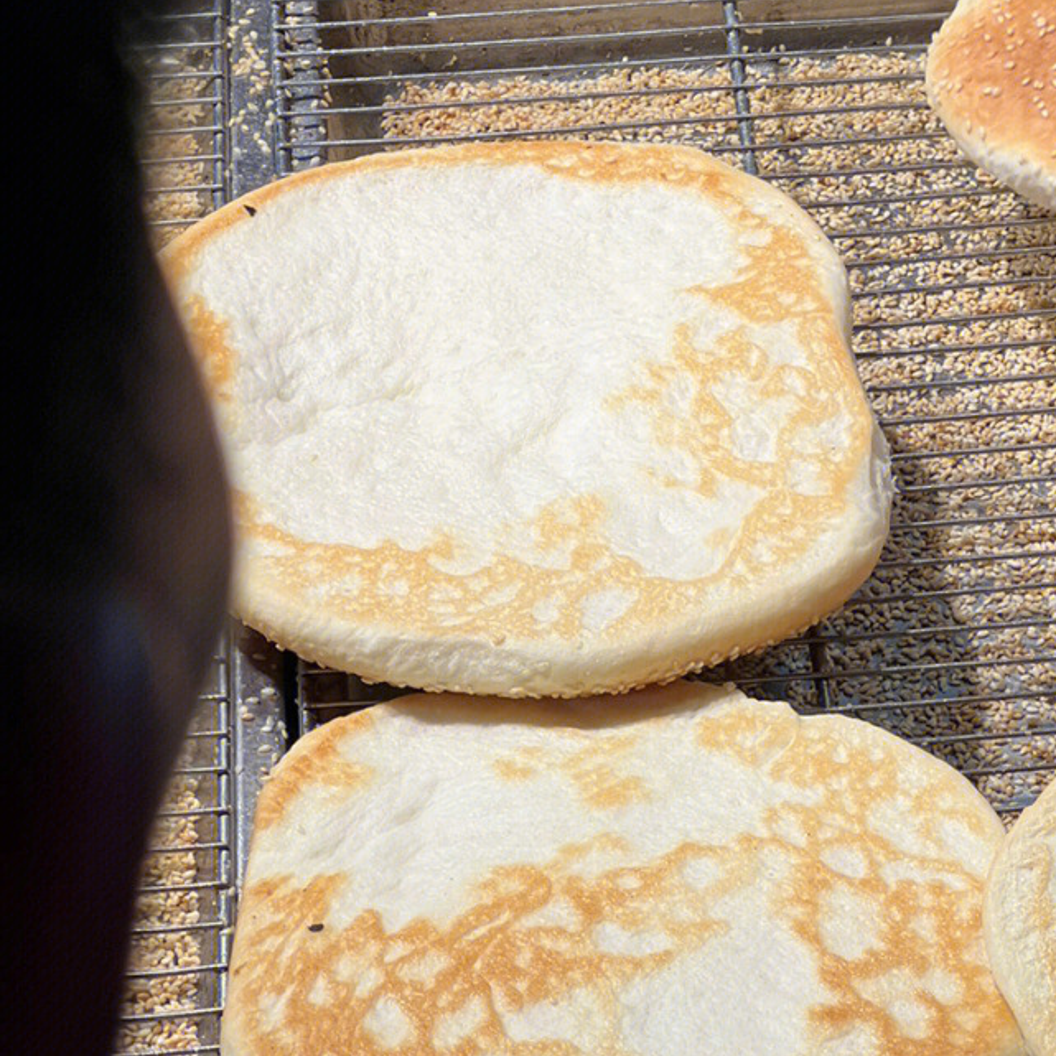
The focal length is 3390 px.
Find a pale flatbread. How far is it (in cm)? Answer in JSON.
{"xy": [615, 969], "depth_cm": 90.7}
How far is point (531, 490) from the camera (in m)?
1.00
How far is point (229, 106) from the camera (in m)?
1.13
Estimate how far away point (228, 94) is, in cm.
113.4
